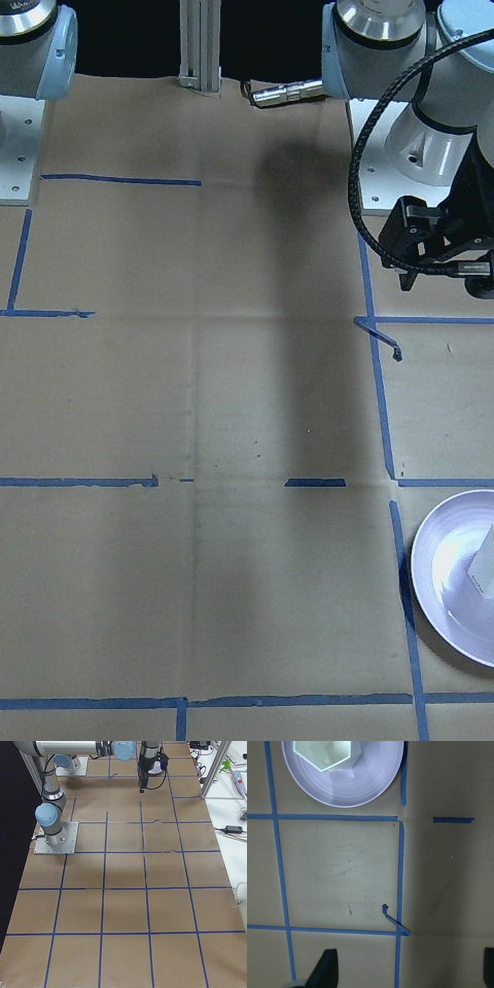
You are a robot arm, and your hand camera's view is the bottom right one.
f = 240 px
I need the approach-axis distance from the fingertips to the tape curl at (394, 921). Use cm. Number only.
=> 32.7
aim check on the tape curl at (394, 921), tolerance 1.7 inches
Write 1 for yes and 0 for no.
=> 0
